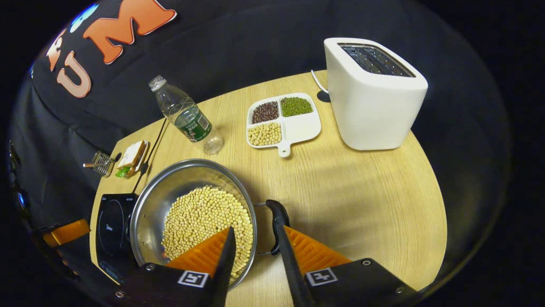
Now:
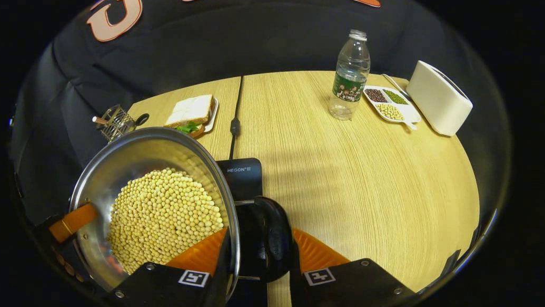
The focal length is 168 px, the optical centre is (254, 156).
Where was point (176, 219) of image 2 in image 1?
[217, 221]
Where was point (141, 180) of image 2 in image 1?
[187, 196]
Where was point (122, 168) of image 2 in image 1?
[172, 190]
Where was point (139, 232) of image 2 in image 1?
[189, 234]
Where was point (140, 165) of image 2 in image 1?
[185, 186]
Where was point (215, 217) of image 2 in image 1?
[244, 217]
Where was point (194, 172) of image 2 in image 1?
[225, 186]
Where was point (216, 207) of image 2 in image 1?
[245, 209]
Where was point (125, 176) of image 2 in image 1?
[174, 195]
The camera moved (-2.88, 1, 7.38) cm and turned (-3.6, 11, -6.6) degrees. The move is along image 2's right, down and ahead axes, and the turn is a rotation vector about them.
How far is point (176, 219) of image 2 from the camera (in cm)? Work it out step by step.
Same point in image 1: (217, 221)
Lens distortion: too large to triangulate
Depth by eye: about 17.1 cm
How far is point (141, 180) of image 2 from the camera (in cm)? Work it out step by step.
Same point in image 1: (187, 196)
Lens distortion: too large to triangulate
Depth by eye: about 20.9 cm
